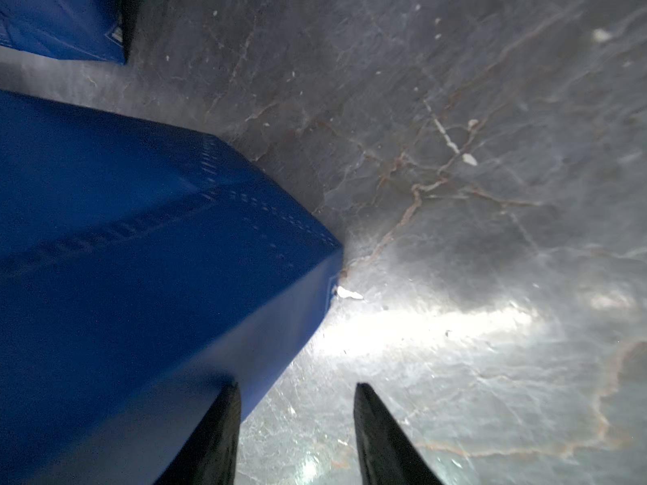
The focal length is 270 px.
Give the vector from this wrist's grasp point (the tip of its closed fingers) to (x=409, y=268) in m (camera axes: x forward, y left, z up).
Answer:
(0.046, -0.051, 0.038)

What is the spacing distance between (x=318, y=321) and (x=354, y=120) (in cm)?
10.8

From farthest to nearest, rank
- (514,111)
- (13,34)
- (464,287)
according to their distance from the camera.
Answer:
(13,34)
(464,287)
(514,111)

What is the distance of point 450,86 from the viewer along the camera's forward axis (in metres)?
0.117

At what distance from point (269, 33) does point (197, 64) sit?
0.055m

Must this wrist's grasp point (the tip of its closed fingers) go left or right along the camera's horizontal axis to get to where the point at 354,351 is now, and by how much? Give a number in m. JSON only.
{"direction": "right", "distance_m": 0.026}

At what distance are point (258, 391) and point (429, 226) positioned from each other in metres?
0.107

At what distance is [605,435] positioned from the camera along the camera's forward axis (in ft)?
0.413

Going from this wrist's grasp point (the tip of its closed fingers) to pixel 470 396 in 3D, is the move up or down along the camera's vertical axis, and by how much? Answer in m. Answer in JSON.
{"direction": "down", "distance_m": 0.022}

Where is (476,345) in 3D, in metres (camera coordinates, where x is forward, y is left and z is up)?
(0.137, -0.072, -0.046)

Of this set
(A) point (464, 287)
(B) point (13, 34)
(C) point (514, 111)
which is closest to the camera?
(C) point (514, 111)

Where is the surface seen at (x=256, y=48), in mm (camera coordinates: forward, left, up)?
(145, 37, 99)

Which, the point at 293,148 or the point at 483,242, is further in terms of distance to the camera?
the point at 293,148

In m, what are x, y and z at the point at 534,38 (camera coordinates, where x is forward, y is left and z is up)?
(0.104, -0.074, 0.068)

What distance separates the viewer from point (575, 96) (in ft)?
0.342

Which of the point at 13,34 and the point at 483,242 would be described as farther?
the point at 13,34

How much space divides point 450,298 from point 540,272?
3.5 centimetres

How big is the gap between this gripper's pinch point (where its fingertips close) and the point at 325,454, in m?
0.135

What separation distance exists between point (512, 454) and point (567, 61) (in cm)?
16.1

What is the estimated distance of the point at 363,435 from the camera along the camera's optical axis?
0.084 metres

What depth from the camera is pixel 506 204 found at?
11.9 cm

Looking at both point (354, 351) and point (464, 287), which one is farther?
point (354, 351)

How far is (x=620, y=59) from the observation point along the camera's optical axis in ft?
0.323

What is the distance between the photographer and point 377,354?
15.9 centimetres

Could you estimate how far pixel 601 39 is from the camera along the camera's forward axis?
0.099 meters

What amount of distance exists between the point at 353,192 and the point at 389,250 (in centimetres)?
3.4

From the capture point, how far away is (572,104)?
105mm
